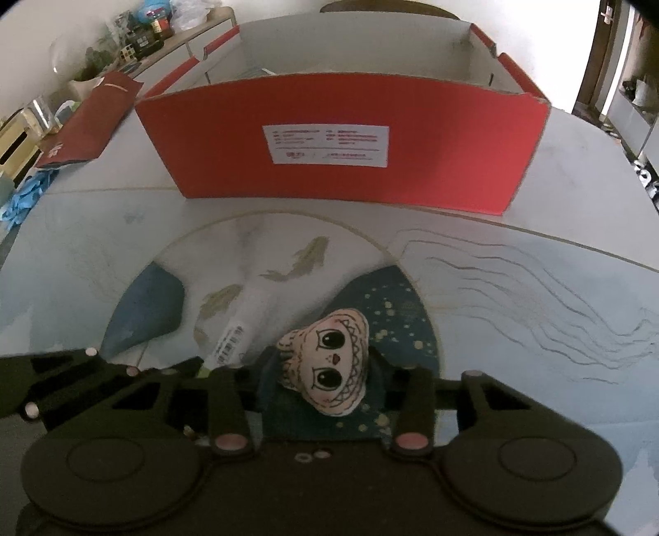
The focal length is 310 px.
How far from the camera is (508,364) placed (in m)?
0.159

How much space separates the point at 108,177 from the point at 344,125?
0.334 metres

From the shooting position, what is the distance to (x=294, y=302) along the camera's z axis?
19.7 cm

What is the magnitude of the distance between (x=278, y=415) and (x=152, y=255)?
0.561ft

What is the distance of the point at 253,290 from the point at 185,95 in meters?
0.141

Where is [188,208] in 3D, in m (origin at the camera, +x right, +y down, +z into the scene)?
(-0.122, -0.066, 0.255)

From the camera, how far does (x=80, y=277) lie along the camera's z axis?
9.20 inches

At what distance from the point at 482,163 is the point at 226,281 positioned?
0.194m

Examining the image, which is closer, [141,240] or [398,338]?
[398,338]

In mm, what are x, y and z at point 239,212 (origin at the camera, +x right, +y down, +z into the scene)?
(-69, -57, 243)

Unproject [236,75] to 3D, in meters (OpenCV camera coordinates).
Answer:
(-0.104, -0.245, 0.295)

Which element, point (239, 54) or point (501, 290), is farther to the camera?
point (239, 54)

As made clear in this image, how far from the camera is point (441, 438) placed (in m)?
0.139

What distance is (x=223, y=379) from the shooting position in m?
0.087

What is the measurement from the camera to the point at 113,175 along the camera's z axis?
0.315 meters

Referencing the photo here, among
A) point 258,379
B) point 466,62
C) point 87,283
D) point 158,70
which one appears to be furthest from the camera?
point 158,70

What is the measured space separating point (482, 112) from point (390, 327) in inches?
5.52

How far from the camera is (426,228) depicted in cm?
21.5

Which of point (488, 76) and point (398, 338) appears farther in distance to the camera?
point (488, 76)

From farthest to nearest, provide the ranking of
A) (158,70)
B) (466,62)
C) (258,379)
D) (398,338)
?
(158,70) → (466,62) → (398,338) → (258,379)

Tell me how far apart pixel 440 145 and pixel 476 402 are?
15.7 centimetres

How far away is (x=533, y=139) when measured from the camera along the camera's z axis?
0.142 m

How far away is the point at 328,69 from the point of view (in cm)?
31.4
